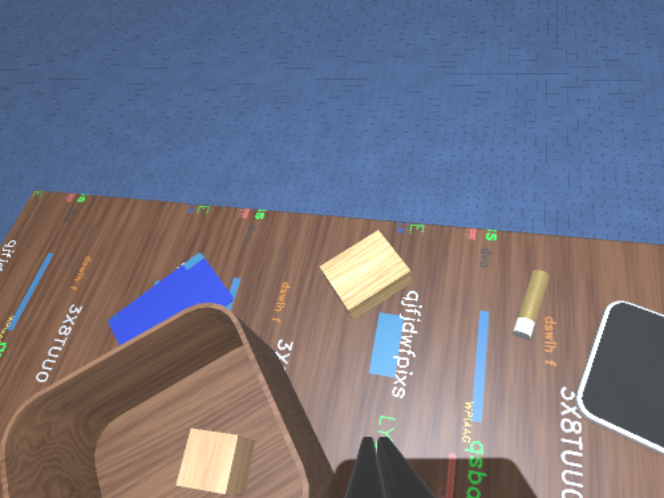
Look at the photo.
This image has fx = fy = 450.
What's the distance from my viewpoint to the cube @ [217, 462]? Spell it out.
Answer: ten inches
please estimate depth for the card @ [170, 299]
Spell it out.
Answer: thirteen inches
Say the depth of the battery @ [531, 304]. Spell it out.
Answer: eleven inches
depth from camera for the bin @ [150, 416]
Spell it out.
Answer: twelve inches
